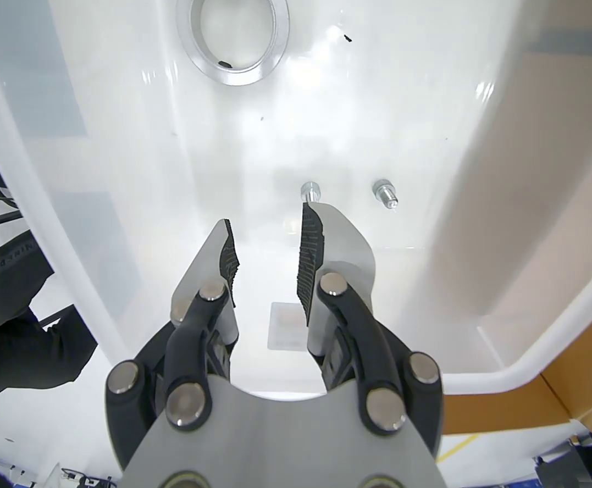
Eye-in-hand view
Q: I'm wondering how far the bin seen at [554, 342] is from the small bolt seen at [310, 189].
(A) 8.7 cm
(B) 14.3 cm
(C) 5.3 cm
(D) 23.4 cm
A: B
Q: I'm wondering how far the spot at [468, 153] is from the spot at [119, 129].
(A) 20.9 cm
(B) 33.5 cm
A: A
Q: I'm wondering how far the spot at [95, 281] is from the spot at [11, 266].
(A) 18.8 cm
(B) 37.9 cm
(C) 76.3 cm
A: C
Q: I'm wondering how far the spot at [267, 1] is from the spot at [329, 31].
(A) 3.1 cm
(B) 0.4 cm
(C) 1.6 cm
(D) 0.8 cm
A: A
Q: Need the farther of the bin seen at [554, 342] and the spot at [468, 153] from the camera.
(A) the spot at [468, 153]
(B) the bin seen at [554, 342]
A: A
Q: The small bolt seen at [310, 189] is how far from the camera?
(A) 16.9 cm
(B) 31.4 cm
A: A
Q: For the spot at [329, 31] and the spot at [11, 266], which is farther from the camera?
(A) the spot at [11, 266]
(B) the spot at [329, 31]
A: A
